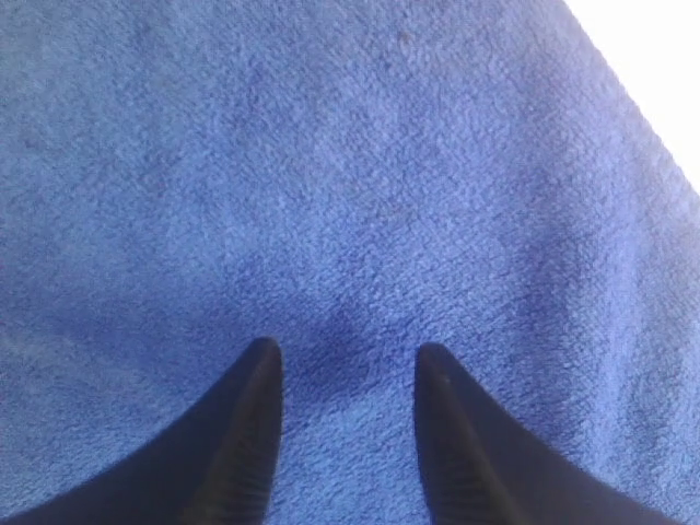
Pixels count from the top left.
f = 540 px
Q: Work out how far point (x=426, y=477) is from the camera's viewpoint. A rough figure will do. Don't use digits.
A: Four inches.
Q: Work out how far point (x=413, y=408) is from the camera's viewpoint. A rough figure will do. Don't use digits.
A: Five inches.
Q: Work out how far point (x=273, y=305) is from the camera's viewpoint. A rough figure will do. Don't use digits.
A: Five inches.
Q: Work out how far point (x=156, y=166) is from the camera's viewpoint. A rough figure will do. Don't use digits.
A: Five inches.
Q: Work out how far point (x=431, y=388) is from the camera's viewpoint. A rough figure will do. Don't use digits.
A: Four inches.
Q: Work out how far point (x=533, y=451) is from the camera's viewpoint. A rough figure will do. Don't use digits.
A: Three inches.
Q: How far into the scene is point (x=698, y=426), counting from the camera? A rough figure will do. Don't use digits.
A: Five inches.
